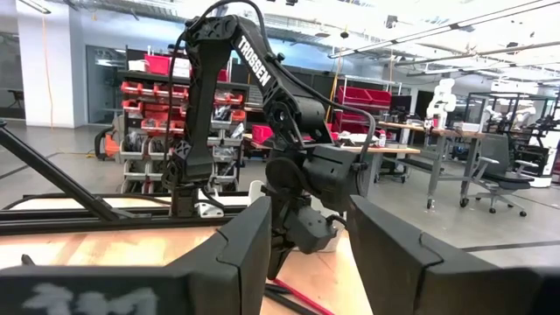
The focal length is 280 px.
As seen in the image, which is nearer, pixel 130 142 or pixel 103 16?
pixel 130 142

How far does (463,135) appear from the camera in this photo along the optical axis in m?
3.37

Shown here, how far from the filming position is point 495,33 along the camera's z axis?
4.93 m

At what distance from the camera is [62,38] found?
4695mm

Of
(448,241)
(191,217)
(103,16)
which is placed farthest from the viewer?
(103,16)

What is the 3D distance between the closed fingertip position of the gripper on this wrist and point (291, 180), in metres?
0.27

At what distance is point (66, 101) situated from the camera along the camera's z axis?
15.973 feet

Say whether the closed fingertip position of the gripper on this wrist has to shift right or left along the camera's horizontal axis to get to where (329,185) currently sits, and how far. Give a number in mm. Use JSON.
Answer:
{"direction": "right", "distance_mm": 48}

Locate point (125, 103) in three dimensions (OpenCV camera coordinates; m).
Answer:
(-1.136, -0.403, 2.049)

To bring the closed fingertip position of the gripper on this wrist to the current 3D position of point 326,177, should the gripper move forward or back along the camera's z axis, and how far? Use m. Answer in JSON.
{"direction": "forward", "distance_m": 0.234}

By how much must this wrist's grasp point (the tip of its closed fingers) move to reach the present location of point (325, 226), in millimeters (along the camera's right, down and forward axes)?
(50, 73, 274)

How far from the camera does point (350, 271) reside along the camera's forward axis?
49.7 cm

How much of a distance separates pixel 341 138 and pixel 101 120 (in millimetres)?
4749

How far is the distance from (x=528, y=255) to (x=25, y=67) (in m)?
7.16

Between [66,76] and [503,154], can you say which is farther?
[66,76]

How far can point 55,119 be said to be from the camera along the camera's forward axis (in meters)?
4.88

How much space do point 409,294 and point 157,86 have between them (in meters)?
2.24

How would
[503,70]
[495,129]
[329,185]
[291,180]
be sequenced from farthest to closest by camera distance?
[503,70]
[495,129]
[291,180]
[329,185]

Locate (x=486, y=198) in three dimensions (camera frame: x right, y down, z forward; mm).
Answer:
(2994, 572, 4074)

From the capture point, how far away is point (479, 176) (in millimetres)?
3550

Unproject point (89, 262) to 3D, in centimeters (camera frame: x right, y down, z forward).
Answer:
(-30.7, 16.7, 44.8)

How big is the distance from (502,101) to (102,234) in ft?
20.13

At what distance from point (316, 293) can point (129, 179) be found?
2124 millimetres

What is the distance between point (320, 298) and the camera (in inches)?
16.50

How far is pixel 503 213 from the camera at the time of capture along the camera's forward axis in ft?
11.80

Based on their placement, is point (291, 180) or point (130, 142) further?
point (130, 142)

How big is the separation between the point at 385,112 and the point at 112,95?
4.91 meters
